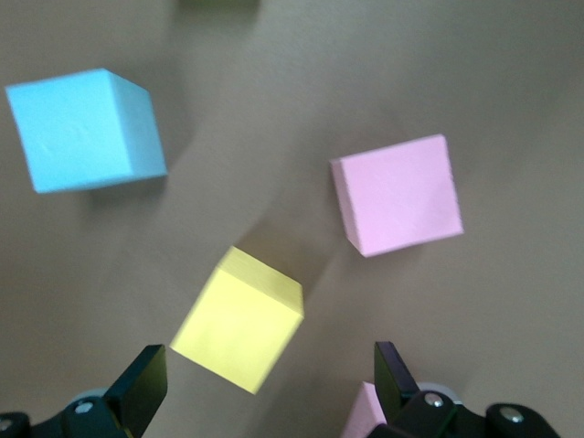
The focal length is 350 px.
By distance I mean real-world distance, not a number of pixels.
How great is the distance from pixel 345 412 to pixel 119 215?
0.789 ft

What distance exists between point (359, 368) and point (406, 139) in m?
0.183

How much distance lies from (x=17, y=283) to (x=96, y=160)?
0.153 metres

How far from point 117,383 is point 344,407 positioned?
0.223m

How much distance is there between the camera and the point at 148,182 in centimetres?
26.5

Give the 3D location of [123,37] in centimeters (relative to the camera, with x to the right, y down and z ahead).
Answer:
(-12.0, -12.9, 25.0)

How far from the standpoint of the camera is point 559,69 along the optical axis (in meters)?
0.250

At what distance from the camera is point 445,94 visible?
0.253 meters

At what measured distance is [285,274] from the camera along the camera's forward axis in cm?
27.4

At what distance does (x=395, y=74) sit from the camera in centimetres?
25.2

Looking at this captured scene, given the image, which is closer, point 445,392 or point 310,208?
point 310,208

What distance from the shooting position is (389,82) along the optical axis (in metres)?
0.253

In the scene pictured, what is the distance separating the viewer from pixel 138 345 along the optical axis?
11.16 inches

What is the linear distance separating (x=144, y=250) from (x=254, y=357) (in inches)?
4.83

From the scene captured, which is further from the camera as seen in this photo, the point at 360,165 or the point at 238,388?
the point at 238,388

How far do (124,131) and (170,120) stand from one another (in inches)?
2.23

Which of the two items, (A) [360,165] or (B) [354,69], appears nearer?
(A) [360,165]

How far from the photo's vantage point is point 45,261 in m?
0.275

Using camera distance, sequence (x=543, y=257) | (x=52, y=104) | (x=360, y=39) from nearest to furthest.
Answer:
(x=52, y=104), (x=360, y=39), (x=543, y=257)

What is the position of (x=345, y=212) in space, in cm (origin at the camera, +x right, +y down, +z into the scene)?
(3.8, -0.4, 24.7)

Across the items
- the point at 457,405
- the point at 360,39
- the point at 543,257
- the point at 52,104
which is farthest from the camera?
the point at 543,257

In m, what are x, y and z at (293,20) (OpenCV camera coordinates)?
(0.001, -0.139, 0.247)

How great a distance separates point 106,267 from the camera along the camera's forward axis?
10.82 inches
